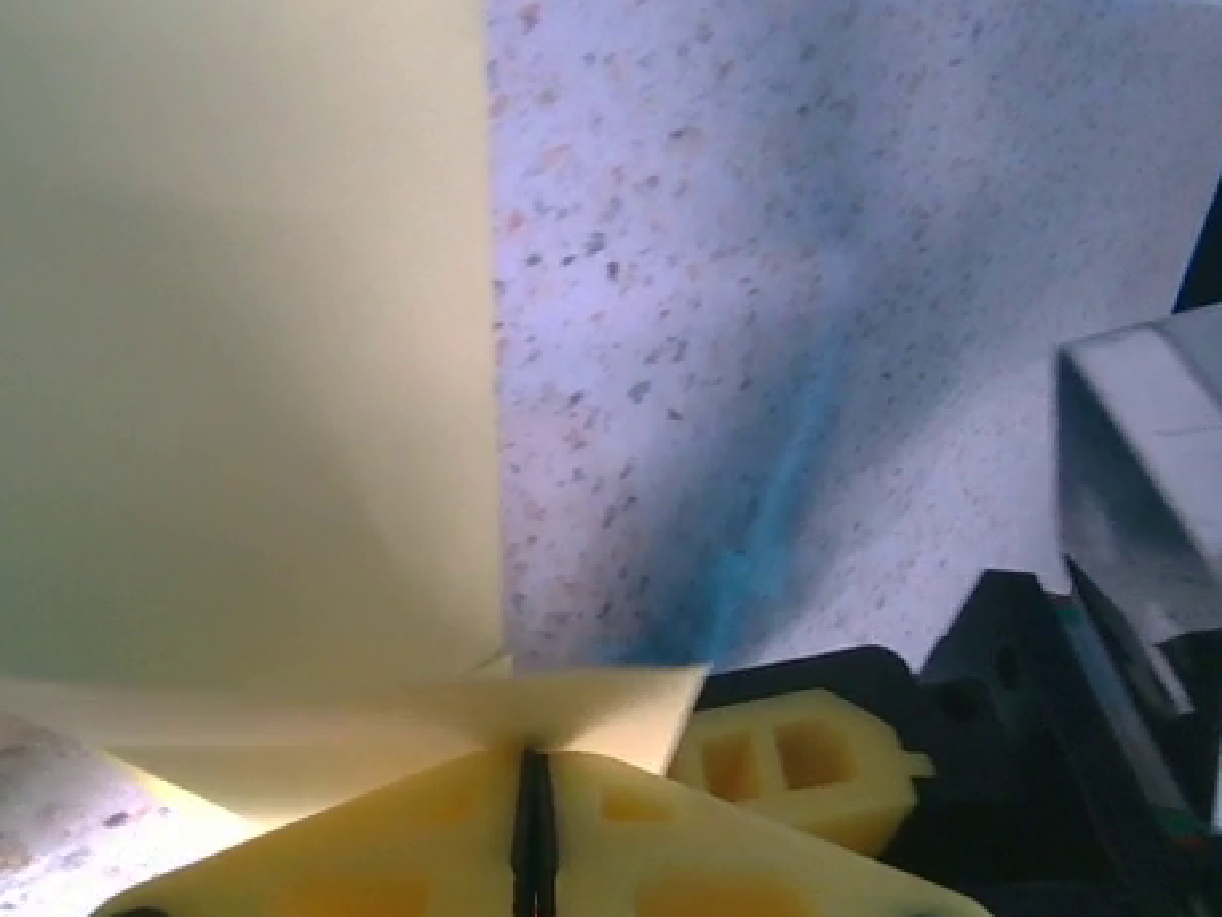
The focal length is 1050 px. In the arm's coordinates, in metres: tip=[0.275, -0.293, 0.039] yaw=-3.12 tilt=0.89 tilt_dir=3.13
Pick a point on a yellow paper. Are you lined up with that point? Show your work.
Yellow paper: at (78, 233)
Where the gripper would land if lowered vertically: (321, 663)
Gap right in the image ≈ -0.016 m
Gap up in the image ≈ 0.051 m
Image right, in the arm's axes = (cos(yaw), sin(yaw)) = (cos(-3.12), sin(-3.12)) = (-1.000, -0.022)
Image up, in the arm's axes = (-sin(yaw), cos(yaw)) = (0.022, -1.000)
Move = gap right × image right + gap up × image up = -0.016 × (-1.000, -0.022) + 0.051 × (0.022, -1.000) = (0.017, -0.051) m
New position = tip + move = (0.275, -0.293) + (0.017, -0.051) = (0.292, -0.344) m
Distance to move = √(0.017² + (-0.051)²) = 0.054 m
Lined up (within 0.02 m)? 0.054 ≥ 0.02, so no
